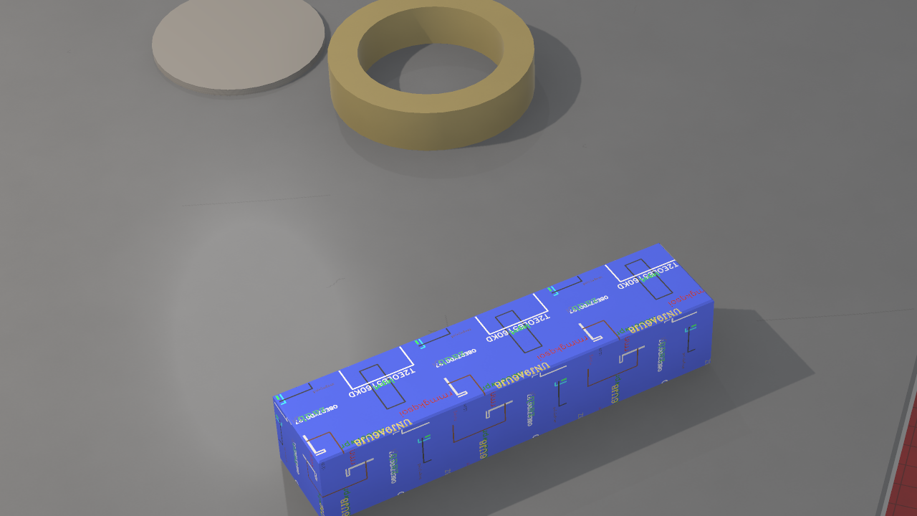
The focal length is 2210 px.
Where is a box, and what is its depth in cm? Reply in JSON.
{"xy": [492, 381], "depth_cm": 93.4}
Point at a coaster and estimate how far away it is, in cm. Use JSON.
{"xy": [238, 44], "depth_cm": 118.1}
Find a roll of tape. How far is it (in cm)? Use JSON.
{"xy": [431, 112], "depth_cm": 109.9}
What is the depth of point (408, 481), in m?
0.938
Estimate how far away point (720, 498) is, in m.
0.934
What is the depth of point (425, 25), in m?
1.175
